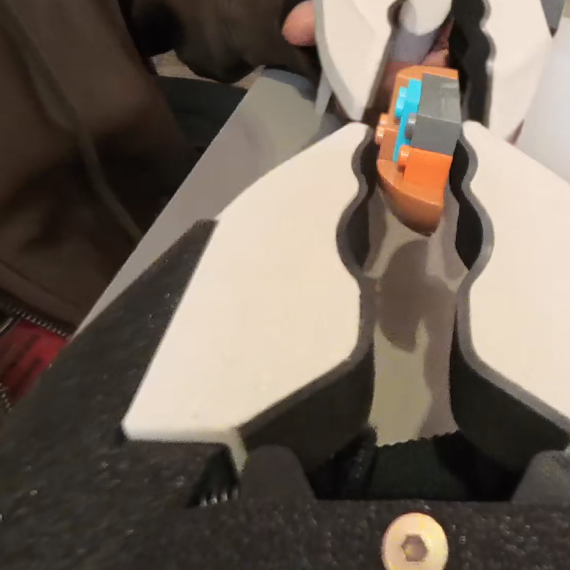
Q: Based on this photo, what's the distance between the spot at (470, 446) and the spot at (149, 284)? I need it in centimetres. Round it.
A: approximately 13cm
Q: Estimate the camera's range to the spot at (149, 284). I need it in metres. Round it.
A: approximately 0.09m
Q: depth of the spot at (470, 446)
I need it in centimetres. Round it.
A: approximately 18cm
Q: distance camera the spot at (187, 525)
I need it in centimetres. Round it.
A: approximately 6cm
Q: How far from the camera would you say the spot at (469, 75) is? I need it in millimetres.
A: approximately 154mm
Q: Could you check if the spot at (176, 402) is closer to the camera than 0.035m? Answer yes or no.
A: no
